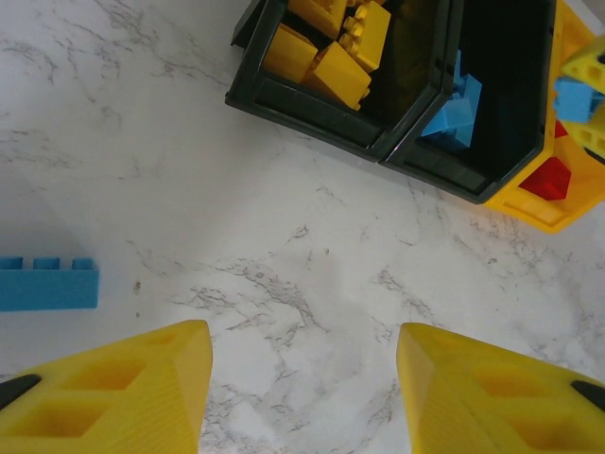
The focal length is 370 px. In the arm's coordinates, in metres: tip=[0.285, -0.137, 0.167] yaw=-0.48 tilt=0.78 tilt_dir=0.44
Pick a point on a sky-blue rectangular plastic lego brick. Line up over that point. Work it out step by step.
Sky-blue rectangular plastic lego brick: pixel (41, 288)
Where the gripper would land: (177, 287)
Gap right in the picture ≈ -0.069 m
Gap up in the picture ≈ 0.005 m
Picture right, in the arm's axes = (cos(yaw), sin(yaw)) = (cos(-0.48), sin(-0.48)) = (0.887, -0.462)
Picture up, in the arm's axes = (-sin(yaw), cos(yaw)) = (0.462, 0.887)
Move = gap right × picture right + gap up × picture up = -0.069 × (0.887, -0.462) + 0.005 × (0.462, 0.887) = (-0.059, 0.036) m
New position = tip + move = (0.285, -0.137) + (-0.059, 0.036) = (0.226, -0.101) m
Length of the move = √((-0.059)² + 0.036²) = 0.069 m
Lined up already (within 0.02 m)? 0.069 ≥ 0.02, so no
